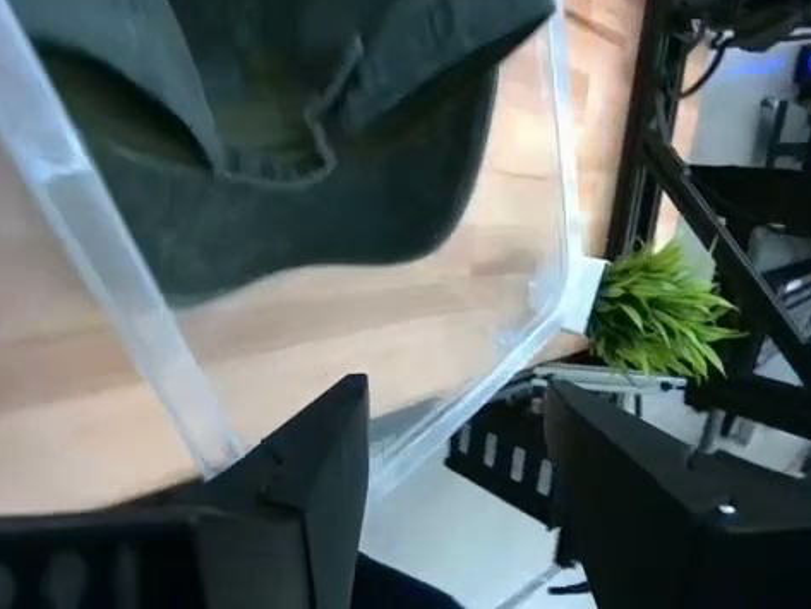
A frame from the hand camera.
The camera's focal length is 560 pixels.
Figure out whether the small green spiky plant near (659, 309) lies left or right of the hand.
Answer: right
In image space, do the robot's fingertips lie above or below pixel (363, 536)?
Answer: above
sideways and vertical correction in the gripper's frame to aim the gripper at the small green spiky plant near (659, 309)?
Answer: right by 21.1 cm / down by 12.0 cm
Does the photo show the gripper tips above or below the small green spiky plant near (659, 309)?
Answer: below
